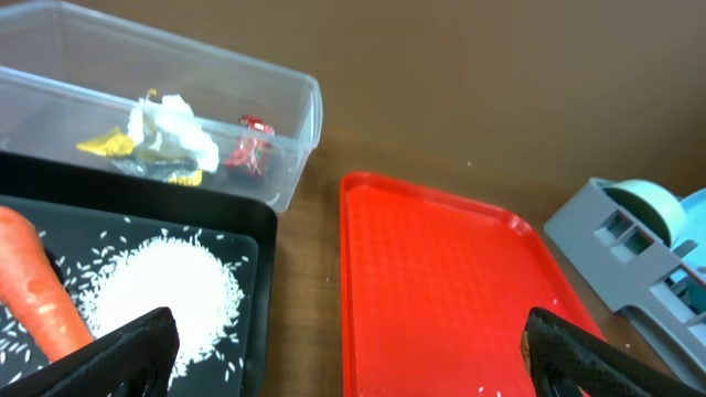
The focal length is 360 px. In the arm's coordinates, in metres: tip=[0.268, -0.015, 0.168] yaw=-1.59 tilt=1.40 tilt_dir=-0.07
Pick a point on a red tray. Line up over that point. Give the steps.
Red tray: pixel (449, 268)
Spot straight below the gripper: below the image
Offset right in the image ≈ 0.178 m
Offset up in the image ≈ 0.229 m
Image right, in the arm's axes = (cos(yaw), sin(yaw)) = (cos(-1.59), sin(-1.59)) = (-0.019, -1.000)
Image up, in the arm's axes = (-sin(yaw), cos(yaw)) = (1.000, -0.019)
Move = offset right * image right + offset up * image up = 0.178 * (-0.019, -1.000) + 0.229 * (1.000, -0.019) = (0.226, -0.182) m
Target = tip + move = (0.268, -0.015) + (0.226, -0.182) = (0.494, -0.197) m
Distance to move = sqrt(0.226^2 + (-0.182)^2) = 0.290 m
Lined up to begin with (within 0.02 m)? 0.290 >= 0.02, so no
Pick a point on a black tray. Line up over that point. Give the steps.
Black tray: pixel (35, 180)
Spot straight below the gripper: below the image
Offset right in the image ≈ -0.223 m
Offset up in the image ≈ 0.186 m
Image right, in the arm's axes = (cos(yaw), sin(yaw)) = (cos(-1.59), sin(-1.59)) = (-0.019, -1.000)
Image up, in the arm's axes = (-sin(yaw), cos(yaw)) = (1.000, -0.019)
Move = offset right * image right + offset up * image up = -0.223 * (-0.019, -1.000) + 0.186 * (1.000, -0.019) = (0.190, 0.219) m
Target = tip + move = (0.268, -0.015) + (0.190, 0.219) = (0.458, 0.204) m
Distance to move = sqrt(0.190^2 + 0.219^2) = 0.290 m
Lined up to begin with (within 0.02 m)? 0.290 >= 0.02, so no
